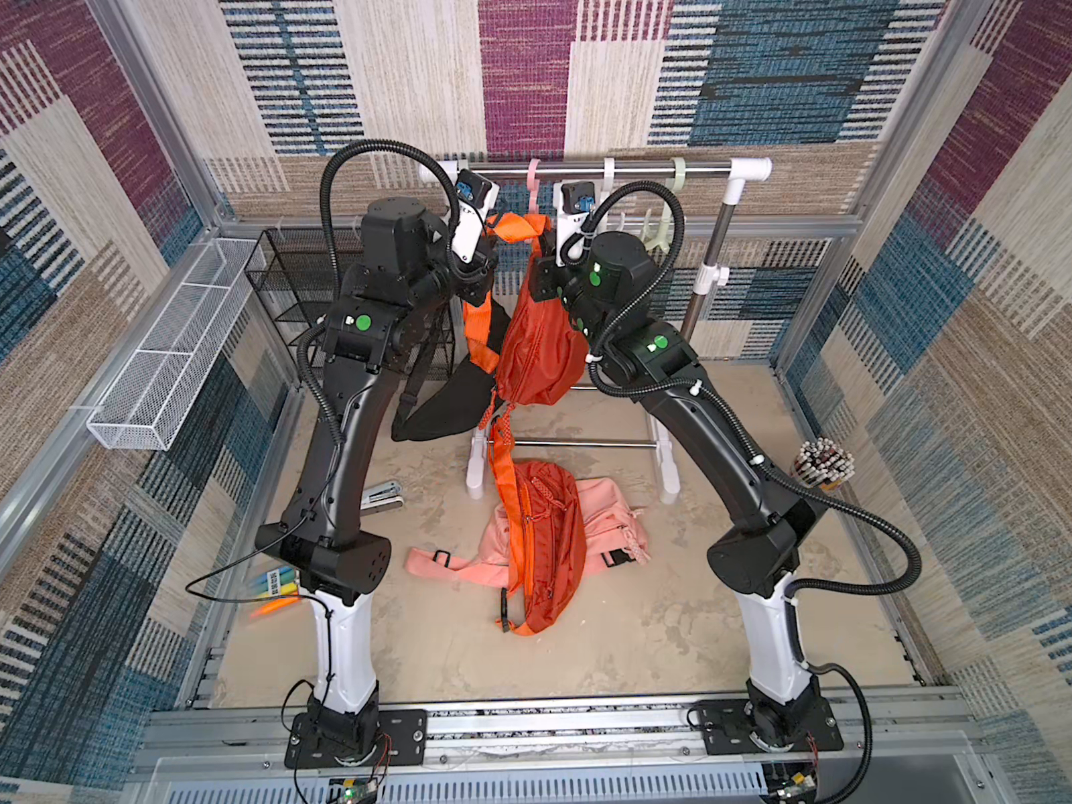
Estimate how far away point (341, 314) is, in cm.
49.2
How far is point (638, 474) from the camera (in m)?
1.036
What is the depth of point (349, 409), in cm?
48.5
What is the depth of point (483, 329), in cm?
76.1
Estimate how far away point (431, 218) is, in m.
0.503
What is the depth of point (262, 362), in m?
1.132
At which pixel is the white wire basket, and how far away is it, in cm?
(222, 281), 90.7 cm
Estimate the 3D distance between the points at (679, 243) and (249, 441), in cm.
95.1
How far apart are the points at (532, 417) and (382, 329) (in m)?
0.688
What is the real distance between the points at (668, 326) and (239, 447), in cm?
88.8
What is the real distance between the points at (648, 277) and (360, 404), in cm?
30.7
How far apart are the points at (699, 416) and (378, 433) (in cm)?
33.2
